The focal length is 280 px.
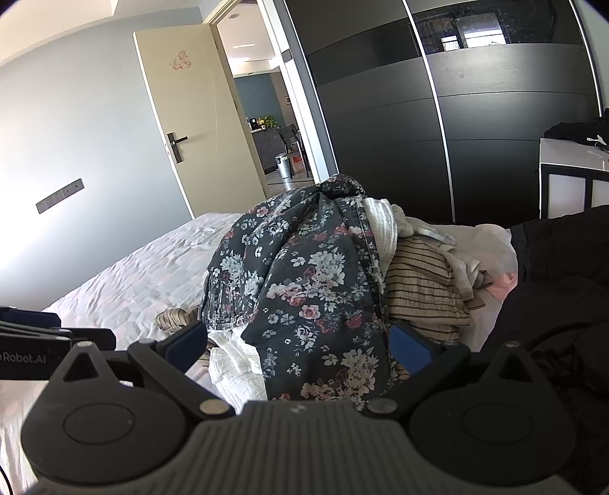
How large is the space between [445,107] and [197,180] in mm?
1867

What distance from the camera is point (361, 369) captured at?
0.307m

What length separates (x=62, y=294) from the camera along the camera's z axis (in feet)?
5.207

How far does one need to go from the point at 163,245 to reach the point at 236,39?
3.429 meters

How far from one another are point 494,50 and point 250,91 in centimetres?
487.6

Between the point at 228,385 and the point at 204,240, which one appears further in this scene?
the point at 204,240

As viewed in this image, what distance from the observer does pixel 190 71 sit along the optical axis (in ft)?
6.325

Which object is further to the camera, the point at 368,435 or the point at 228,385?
the point at 228,385

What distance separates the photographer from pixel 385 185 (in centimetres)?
175.1

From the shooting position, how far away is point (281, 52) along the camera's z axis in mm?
1644

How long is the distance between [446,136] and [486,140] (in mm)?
230

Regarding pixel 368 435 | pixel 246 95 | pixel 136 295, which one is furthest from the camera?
pixel 246 95

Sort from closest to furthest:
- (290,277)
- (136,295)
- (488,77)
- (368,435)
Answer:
(368,435) → (290,277) → (136,295) → (488,77)

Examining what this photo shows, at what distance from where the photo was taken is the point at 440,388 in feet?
0.213

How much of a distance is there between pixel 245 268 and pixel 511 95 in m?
1.420

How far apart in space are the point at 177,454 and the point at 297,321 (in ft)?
0.987

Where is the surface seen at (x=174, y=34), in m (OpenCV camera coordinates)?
(-1.103, -1.930, 1.732)

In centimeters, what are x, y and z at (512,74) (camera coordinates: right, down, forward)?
(99.2, -85.0, 84.3)

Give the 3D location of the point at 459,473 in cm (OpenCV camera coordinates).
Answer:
(2.8, 3.9, 3.3)

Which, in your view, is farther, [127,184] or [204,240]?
[127,184]

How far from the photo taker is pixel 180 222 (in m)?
2.172

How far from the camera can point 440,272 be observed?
37.1 centimetres

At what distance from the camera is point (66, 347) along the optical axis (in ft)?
0.345
